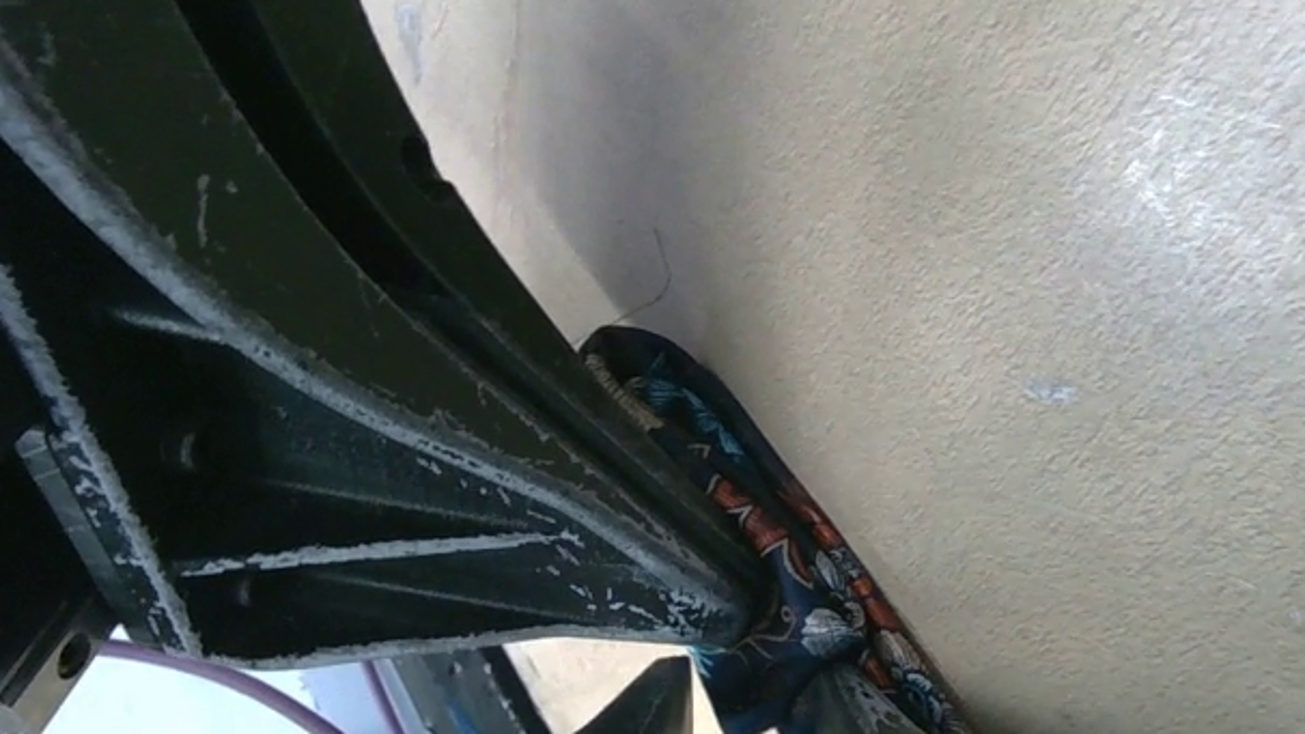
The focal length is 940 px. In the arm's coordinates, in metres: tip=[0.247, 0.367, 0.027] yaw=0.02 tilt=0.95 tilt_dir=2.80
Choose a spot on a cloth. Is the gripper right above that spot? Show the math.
Cloth: at (830, 625)
Where the gripper would land: (747, 674)
Gap right in the picture ≈ 0.010 m
Gap up in the picture ≈ 0.012 m
Picture right, in the arm's axes = (cos(yaw), sin(yaw)) = (cos(0.02), sin(0.02)) = (1.000, 0.020)
Picture up, in the arm's axes = (-sin(yaw), cos(yaw)) = (-0.020, 1.000)
Move = gap right * picture right + gap up * picture up = 0.010 * (1.000, 0.020) + 0.012 * (-0.020, 1.000) = (0.010, 0.012) m
Goal = tip + move = (0.247, 0.367) + (0.010, 0.012) = (0.257, 0.379) m
Length of the move = sqrt(0.010^2 + 0.012^2) = 0.016 m
Lined up (within 0.02 m)? 0.016 < 0.02, so yes
